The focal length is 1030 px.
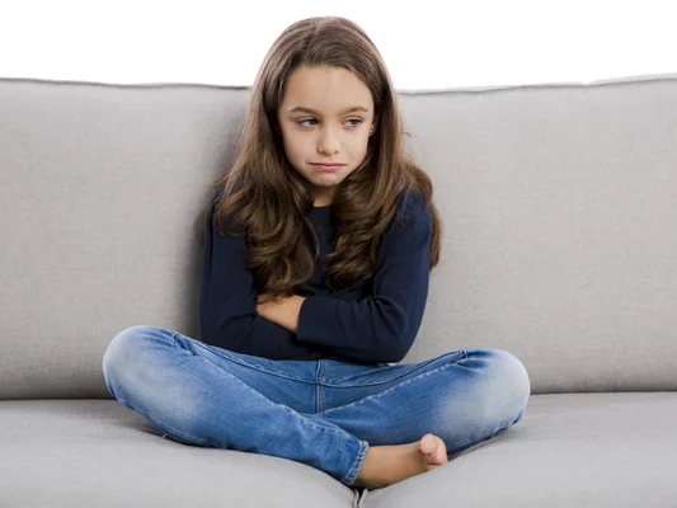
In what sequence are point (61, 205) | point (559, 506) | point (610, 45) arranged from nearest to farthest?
point (559, 506), point (61, 205), point (610, 45)

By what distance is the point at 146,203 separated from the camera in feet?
5.95

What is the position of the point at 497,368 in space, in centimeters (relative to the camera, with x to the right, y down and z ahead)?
(23, 17, 149)

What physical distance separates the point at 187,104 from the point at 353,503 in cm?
86

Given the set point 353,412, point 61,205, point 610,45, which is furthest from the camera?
point 610,45

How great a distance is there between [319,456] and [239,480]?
199 mm

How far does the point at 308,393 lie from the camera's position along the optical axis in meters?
1.65

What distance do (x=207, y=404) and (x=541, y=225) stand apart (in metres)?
0.72

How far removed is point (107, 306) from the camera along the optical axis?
1779 mm

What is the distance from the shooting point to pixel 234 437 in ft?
4.67

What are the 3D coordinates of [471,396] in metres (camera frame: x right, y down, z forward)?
(0.19, 0.20, 1.47)

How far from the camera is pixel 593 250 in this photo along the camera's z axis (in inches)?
71.9

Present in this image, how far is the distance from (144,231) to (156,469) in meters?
0.63

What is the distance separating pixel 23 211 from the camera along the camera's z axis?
1.79 metres

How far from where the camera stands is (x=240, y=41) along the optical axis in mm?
2737

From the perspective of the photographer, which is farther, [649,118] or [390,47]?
[390,47]

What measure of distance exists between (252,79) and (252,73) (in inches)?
0.7

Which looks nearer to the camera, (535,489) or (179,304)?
(535,489)

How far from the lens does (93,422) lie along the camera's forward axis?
1561 mm

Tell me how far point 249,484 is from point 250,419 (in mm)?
197

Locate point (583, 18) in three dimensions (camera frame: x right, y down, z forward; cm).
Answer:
(65, -62, 273)

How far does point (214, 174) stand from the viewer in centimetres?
187

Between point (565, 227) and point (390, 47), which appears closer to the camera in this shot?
point (565, 227)
